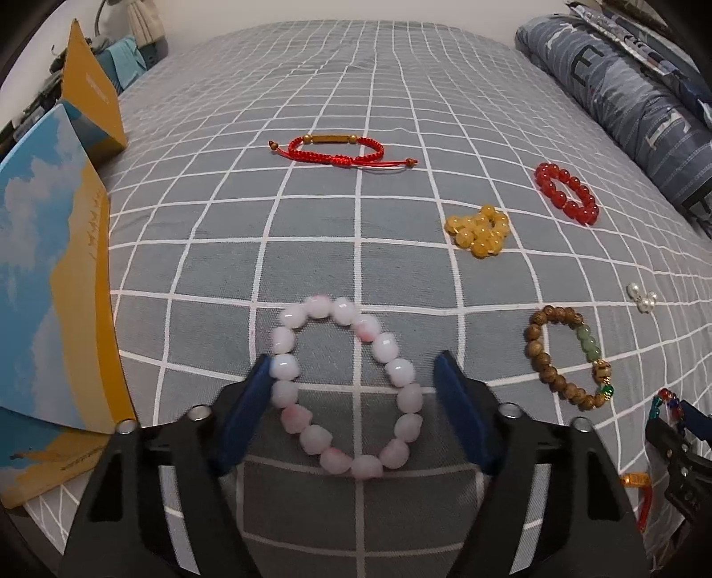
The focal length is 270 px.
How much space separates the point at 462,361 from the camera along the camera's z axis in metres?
0.110

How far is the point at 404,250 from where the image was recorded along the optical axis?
0.138m

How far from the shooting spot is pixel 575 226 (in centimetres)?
16.0

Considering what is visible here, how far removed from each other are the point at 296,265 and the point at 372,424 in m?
0.082

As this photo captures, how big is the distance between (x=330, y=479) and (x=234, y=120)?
1.084ft

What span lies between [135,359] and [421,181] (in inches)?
8.08

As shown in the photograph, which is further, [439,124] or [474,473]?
[439,124]

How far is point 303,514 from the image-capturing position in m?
0.079

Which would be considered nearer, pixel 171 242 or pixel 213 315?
pixel 213 315

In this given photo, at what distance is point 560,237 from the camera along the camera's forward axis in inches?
5.94

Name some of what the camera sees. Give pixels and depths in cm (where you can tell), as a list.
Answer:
- pink bead bracelet (401, 371)
- blue-and-yellow box (45, 289)
- grey checked bed cover (356, 222): 14.7 cm
- red bead bracelet (568, 196)
- red cord bracelet (338, 147)
- wooden bead bracelet (541, 360)

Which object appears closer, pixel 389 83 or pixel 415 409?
pixel 415 409

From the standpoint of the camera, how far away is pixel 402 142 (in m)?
0.202

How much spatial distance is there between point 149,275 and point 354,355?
0.129 meters

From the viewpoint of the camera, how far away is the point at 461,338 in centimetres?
11.5

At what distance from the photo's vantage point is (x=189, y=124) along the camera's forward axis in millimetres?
252

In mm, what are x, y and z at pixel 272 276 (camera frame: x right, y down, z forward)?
(-40, -8, 129)

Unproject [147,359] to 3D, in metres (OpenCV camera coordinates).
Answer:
(-0.107, 0.035, 0.108)
